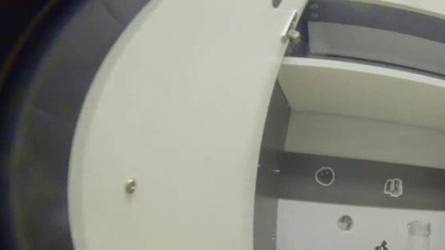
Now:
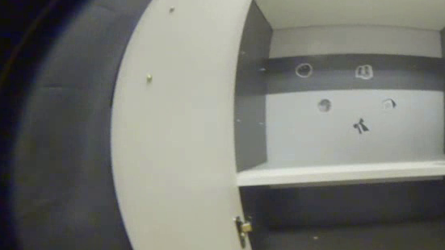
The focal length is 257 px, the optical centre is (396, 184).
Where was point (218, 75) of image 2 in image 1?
[232, 238]
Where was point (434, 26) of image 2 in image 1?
out of view
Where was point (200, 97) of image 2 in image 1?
out of view
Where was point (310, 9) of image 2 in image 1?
[343, 101]
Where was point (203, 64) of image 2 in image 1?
[212, 243]
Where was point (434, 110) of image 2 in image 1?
out of view
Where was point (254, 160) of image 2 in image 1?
out of view
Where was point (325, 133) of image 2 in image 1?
out of view
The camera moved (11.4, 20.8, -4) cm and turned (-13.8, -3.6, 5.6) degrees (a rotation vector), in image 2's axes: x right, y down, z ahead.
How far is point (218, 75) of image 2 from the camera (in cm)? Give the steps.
Match in image 1: (232, 238)
Lens distortion: too large to triangulate
Depth by eye ≈ 28.5 cm
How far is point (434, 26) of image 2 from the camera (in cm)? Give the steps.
Match in image 1: out of view, so can't triangulate
Depth by eye ≈ 63.1 cm
